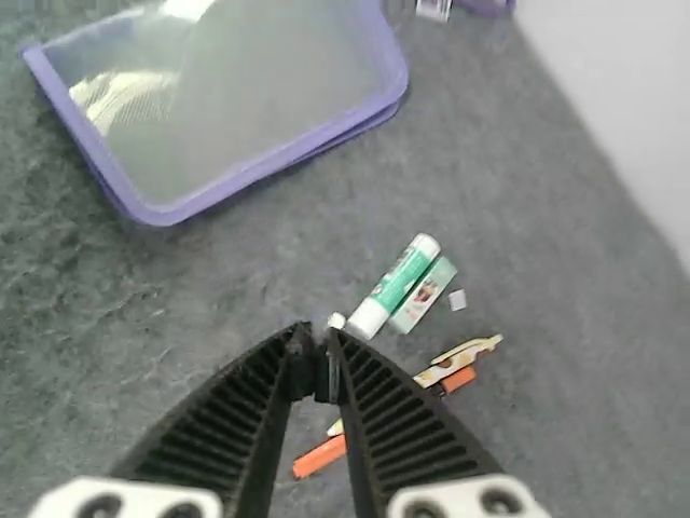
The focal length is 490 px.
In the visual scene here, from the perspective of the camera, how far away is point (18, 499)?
25.8 cm

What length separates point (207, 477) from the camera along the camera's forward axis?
3.19 inches

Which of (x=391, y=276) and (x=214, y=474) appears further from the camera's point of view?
(x=391, y=276)

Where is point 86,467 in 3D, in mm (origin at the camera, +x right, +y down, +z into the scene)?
(-138, 116, 268)

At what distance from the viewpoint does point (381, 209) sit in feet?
1.11

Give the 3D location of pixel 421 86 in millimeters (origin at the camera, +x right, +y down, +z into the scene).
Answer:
(59, -122, 357)

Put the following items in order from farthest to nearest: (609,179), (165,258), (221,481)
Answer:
(609,179) → (165,258) → (221,481)

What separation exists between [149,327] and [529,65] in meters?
0.34

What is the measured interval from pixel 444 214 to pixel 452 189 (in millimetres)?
20

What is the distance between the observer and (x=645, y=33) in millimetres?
321

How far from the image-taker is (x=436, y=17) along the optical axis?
36.9 centimetres

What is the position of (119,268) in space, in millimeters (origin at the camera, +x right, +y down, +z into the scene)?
(-126, 8, 280)

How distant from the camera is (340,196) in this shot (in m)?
0.33

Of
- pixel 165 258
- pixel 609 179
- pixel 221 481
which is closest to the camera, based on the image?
pixel 221 481

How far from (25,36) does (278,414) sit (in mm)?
298

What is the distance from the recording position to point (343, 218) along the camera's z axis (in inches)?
13.00

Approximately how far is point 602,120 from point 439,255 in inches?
6.99

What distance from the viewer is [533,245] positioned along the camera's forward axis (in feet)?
1.22

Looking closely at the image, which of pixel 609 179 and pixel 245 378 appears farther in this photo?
pixel 609 179

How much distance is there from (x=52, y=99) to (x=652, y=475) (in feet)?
1.65

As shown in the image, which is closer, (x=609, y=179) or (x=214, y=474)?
(x=214, y=474)

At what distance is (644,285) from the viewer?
1.310 feet

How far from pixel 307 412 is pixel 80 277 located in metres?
0.16
